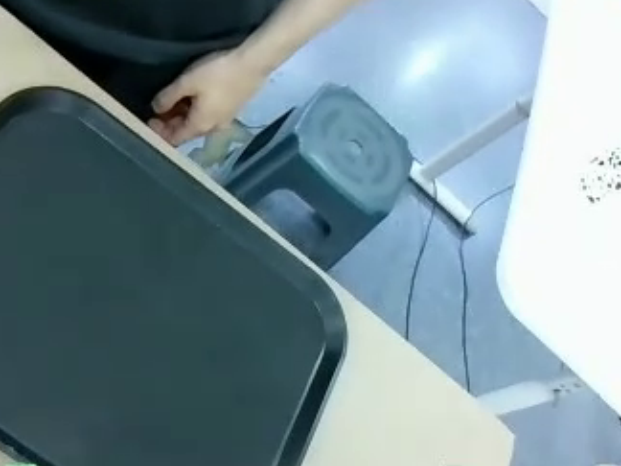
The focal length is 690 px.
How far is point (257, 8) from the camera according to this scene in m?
0.595

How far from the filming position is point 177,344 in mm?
504

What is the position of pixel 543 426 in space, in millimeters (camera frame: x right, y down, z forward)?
(712, 576, 1965)

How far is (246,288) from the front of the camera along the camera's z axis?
0.561m

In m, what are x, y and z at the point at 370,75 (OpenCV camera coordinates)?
(0.194, -0.497, 2.151)

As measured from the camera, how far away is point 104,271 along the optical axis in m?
0.495

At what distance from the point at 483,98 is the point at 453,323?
963 millimetres

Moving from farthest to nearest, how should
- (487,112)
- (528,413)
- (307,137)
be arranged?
(487,112), (528,413), (307,137)

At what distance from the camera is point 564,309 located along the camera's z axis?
2.676 feet

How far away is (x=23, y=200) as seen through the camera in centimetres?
48.0

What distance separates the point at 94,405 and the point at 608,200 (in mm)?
772

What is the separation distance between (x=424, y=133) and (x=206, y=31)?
65.34 inches

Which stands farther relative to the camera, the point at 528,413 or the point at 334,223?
the point at 528,413

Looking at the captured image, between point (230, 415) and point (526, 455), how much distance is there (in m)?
1.609

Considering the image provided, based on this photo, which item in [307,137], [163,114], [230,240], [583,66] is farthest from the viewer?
[307,137]

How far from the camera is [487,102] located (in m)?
2.485

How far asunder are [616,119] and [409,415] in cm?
78.2

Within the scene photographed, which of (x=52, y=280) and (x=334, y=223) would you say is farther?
(x=334, y=223)

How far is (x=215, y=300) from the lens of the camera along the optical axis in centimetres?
54.0

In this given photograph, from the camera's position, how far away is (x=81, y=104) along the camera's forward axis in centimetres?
52.9

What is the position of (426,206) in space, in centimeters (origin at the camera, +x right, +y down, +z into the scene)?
(34.8, -8.2, 205.8)

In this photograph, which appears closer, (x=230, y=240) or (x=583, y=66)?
(x=230, y=240)

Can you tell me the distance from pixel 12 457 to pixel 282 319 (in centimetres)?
25.0
